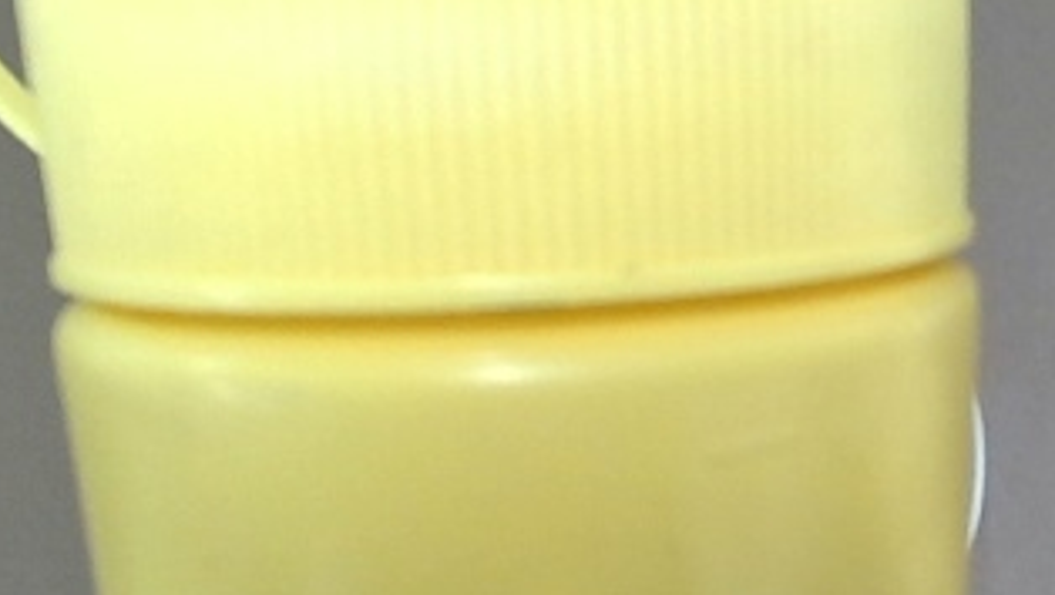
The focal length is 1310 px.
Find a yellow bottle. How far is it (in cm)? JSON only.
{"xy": [505, 146], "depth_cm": 6.5}
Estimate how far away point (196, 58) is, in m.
0.067
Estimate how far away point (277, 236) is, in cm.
6.8
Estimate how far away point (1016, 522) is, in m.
0.462
